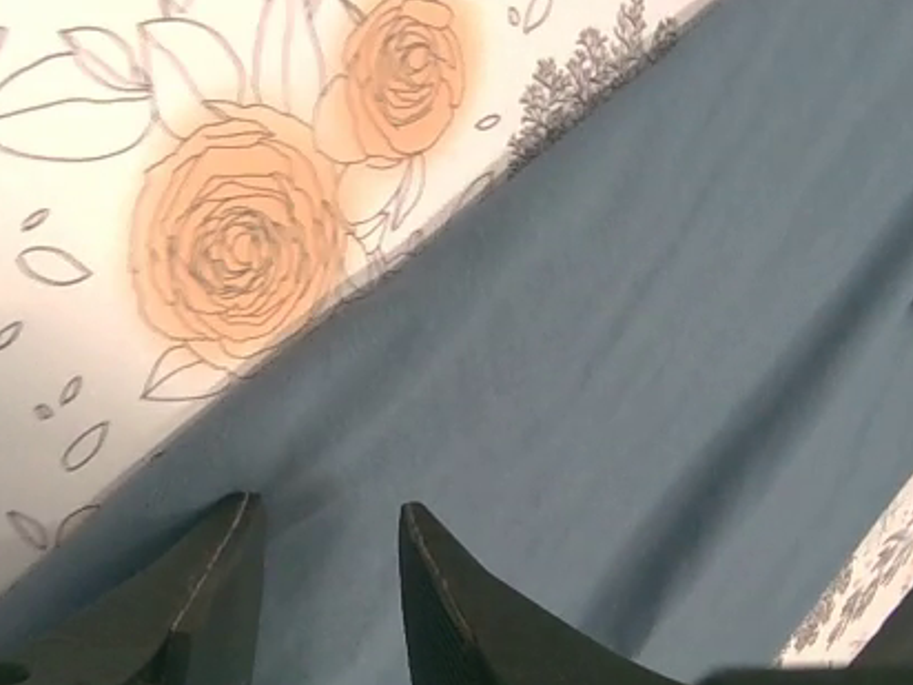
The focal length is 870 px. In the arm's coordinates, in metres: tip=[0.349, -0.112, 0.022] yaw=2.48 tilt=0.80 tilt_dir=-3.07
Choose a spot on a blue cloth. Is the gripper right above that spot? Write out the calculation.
Blue cloth: pixel (661, 375)
Where the gripper would land: (282, 491)
Gap right in the image ~ 0.115 m
Gap up in the image ~ 0.000 m
Image right, in the arm's axes = (cos(yaw), sin(yaw)) = (cos(2.48), sin(2.48)) = (-0.789, 0.614)
Image up, in the arm's axes = (-sin(yaw), cos(yaw)) = (-0.614, -0.789)
Move = gap right * image right + gap up * image up = 0.115 * (-0.789, 0.614) + 0.000 * (-0.614, -0.789) = (-0.091, 0.071) m
New position = tip + move = (0.349, -0.112) + (-0.091, 0.071) = (0.258, -0.041) m
Length of the move = sqrt((-0.091)**2 + 0.071**2) = 0.115 m
Lined up (within 0.02 m)? 0.115 >= 0.02, so no
